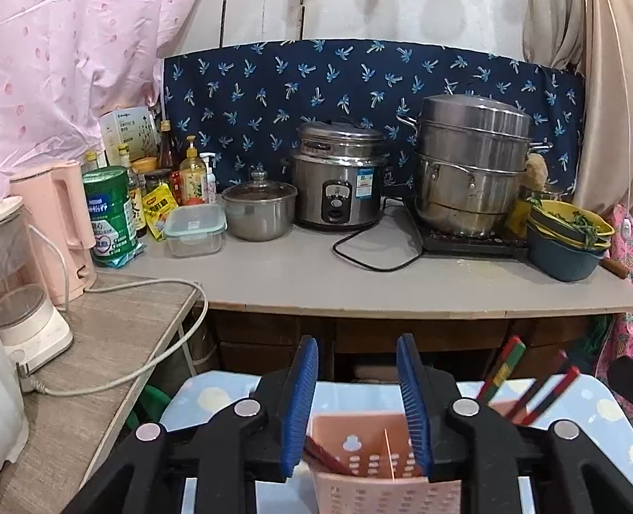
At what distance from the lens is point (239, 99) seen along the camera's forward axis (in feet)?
3.24

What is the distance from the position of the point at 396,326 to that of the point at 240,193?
468 mm

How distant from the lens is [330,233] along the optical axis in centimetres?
85.1

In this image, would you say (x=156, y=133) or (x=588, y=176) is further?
(x=156, y=133)

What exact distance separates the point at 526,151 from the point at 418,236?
33.7cm

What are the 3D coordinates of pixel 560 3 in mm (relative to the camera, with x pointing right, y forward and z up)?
(785, 661, 871)

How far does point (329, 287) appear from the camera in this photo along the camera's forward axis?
62.9cm

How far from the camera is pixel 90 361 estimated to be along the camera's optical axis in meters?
0.38

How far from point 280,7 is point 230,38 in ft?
0.66

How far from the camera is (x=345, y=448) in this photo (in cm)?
26.5

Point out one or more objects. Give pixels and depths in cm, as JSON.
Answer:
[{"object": "pink utensil holder", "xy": [385, 484], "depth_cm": 19.1}, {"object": "rice cooker", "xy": [341, 177], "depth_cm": 77.9}, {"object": "table", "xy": [410, 278], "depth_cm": 65.8}]

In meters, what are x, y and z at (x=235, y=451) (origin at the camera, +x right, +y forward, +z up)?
(-0.019, 0.065, -0.043)

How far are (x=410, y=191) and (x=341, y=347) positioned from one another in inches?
25.22

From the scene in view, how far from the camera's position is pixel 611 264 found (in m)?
0.67

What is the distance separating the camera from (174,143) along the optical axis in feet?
3.47

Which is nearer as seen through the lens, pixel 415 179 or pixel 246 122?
pixel 415 179

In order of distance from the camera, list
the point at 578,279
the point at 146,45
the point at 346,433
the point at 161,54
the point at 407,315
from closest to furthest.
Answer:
1. the point at 346,433
2. the point at 407,315
3. the point at 578,279
4. the point at 146,45
5. the point at 161,54

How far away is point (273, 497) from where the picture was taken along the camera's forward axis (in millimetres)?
297
